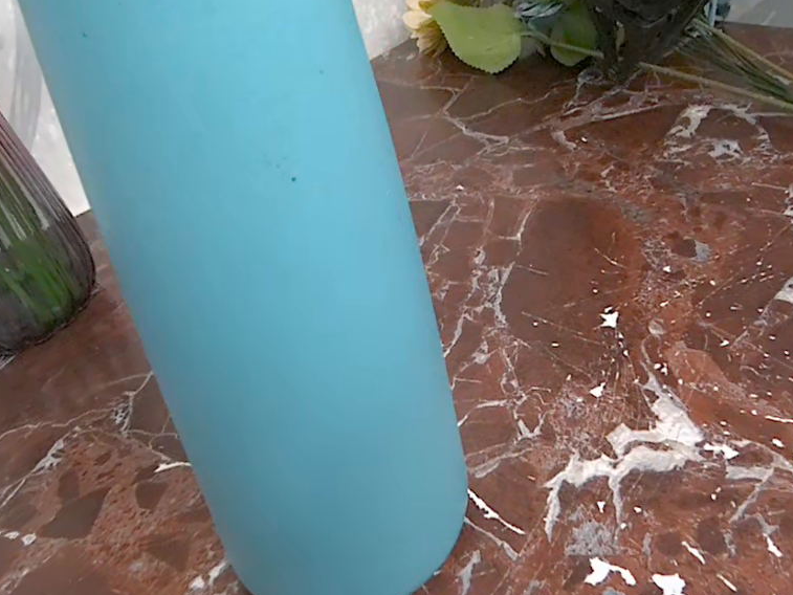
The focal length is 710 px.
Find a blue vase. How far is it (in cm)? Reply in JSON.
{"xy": [192, 16], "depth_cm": 14.6}
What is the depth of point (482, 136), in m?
0.546
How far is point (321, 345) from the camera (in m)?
0.194
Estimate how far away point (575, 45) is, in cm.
59.3
